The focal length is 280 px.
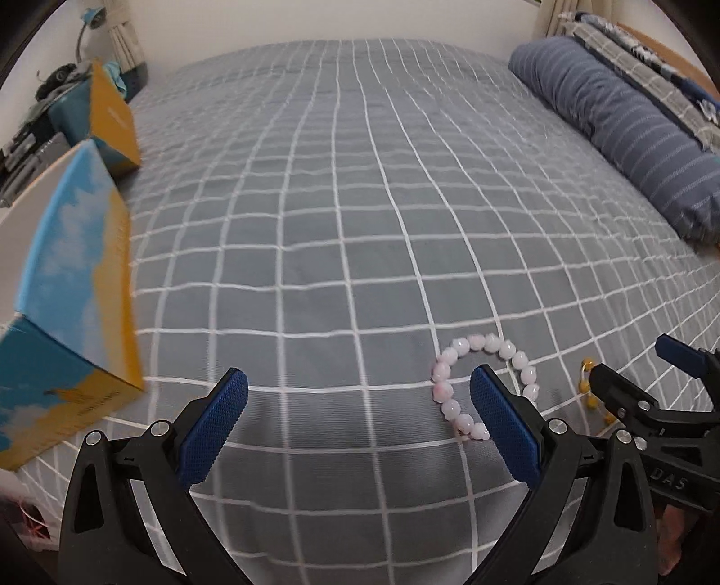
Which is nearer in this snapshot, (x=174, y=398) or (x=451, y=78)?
(x=174, y=398)

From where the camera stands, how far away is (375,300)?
18.4cm

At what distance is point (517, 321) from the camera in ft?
0.576

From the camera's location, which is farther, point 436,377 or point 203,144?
point 203,144

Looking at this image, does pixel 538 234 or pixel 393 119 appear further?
pixel 393 119

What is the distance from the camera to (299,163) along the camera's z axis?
0.907 ft

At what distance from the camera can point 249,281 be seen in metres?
0.190

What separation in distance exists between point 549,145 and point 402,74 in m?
0.434

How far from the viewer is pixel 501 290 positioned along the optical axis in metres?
0.188

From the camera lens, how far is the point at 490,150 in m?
0.320

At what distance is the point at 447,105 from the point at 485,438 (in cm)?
56.2

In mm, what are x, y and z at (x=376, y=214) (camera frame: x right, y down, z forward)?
(15, -67, 224)

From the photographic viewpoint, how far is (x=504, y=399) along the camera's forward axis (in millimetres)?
80

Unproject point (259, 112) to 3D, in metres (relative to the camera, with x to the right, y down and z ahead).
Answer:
(-0.179, -0.333, 0.399)

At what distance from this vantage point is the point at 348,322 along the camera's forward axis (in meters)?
0.176

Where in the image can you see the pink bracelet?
[443,391]

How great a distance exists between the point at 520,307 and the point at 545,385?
6.2cm

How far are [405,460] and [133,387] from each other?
177 millimetres
